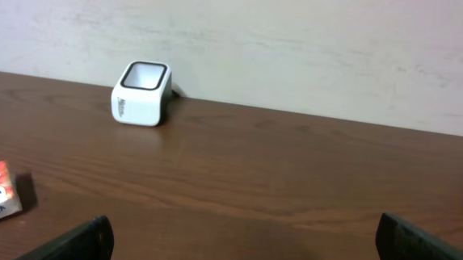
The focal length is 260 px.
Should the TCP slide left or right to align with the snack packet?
Left

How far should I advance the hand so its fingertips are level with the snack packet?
5.7 inches

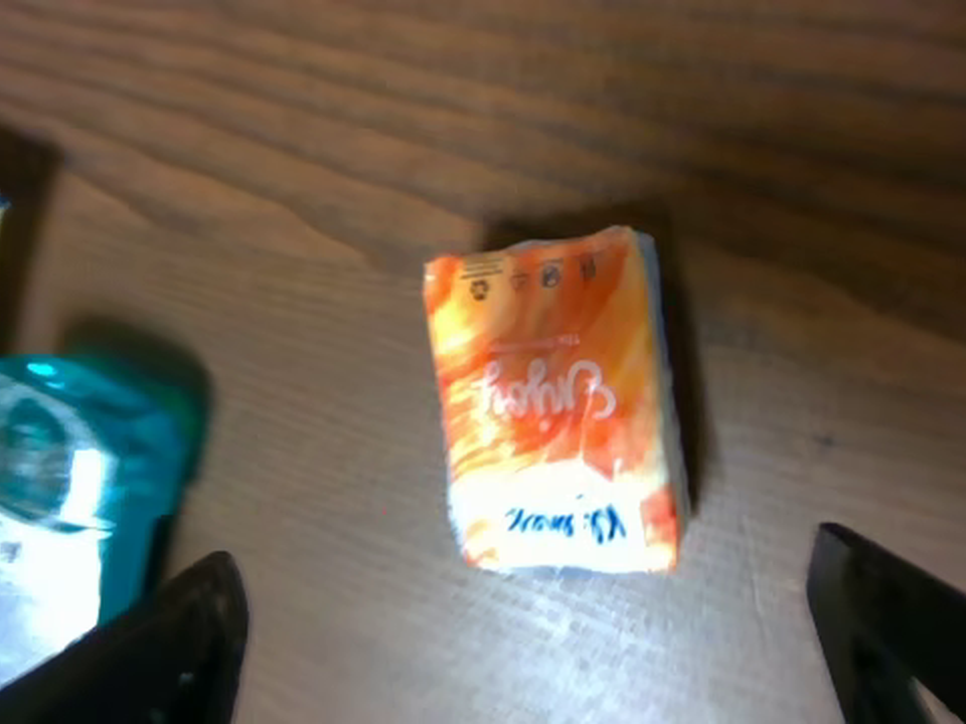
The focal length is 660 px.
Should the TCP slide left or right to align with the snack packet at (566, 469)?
Right

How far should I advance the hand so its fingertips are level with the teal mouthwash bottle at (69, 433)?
3.4 inches

